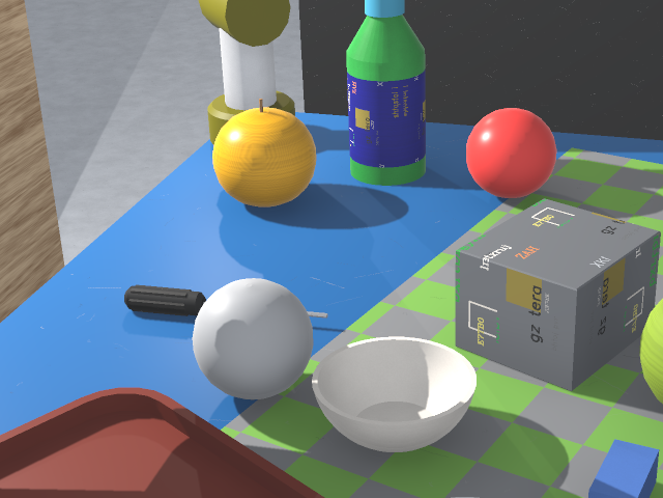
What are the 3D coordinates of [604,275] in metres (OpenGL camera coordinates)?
(0.149, -0.014, -0.668)

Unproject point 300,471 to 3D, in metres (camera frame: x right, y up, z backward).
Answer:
(-0.016, -0.113, -0.621)

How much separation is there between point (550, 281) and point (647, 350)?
0.208 feet

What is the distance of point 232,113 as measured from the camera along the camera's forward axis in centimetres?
100.5

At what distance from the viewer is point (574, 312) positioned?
654 millimetres

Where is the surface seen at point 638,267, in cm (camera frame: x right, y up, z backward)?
(17.5, -1.0, -69.8)

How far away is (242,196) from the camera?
2.935 feet

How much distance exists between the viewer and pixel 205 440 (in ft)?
2.081

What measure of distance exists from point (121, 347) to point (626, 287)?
30.0 cm

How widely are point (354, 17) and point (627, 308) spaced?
626mm

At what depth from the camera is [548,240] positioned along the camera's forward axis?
27.66 inches

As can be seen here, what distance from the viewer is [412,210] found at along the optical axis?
0.903 m

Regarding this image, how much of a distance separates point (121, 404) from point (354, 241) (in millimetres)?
248

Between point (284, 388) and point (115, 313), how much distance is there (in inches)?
6.38

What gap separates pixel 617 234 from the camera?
705 millimetres

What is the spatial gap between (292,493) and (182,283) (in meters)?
0.257

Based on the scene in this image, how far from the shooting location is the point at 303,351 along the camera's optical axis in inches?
25.94

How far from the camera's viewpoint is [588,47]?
3.881 ft
